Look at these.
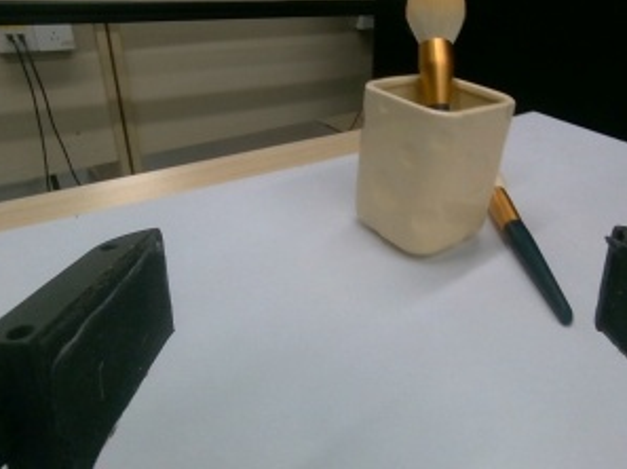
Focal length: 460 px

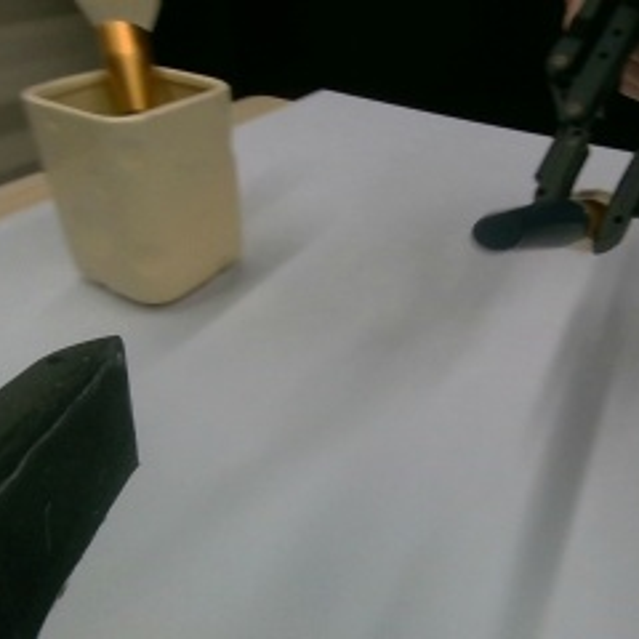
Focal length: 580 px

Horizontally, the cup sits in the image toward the left.
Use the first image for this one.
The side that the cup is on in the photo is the right.
